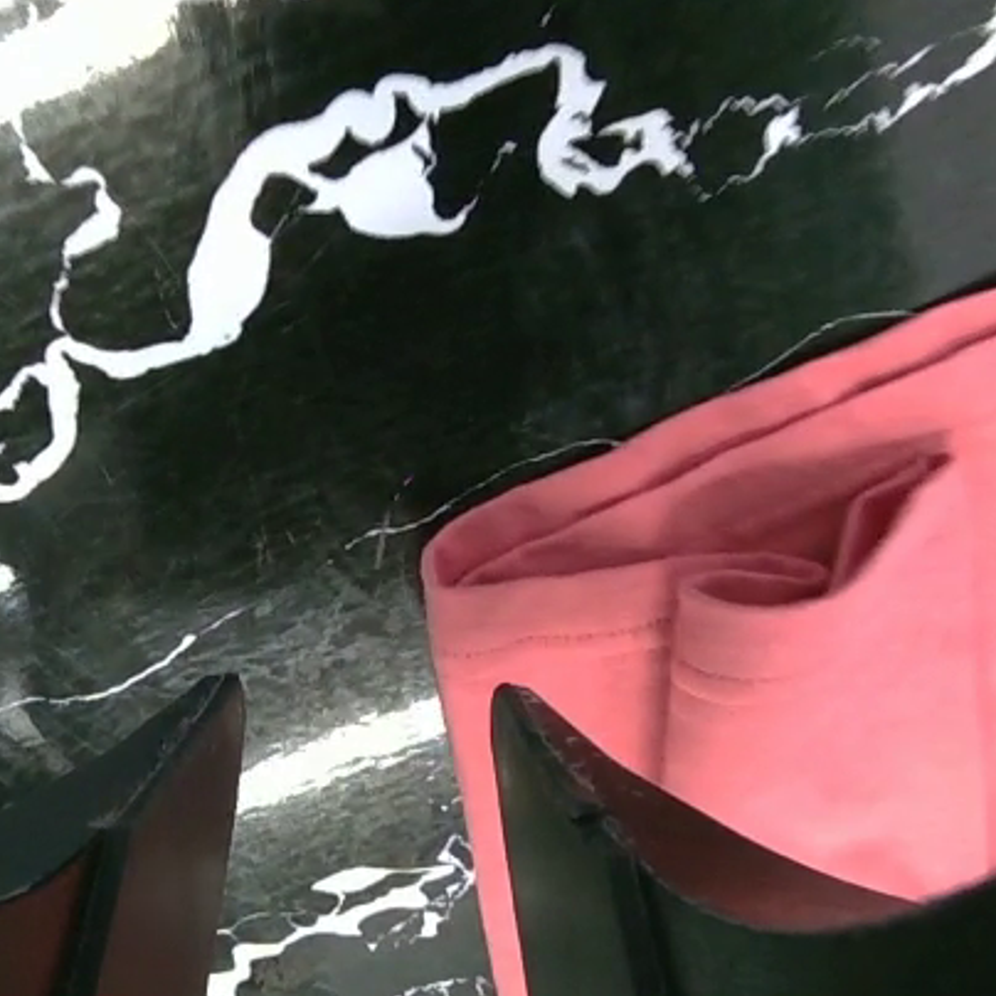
The gap from the gripper tips to the red t-shirt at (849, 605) is around 8 cm.
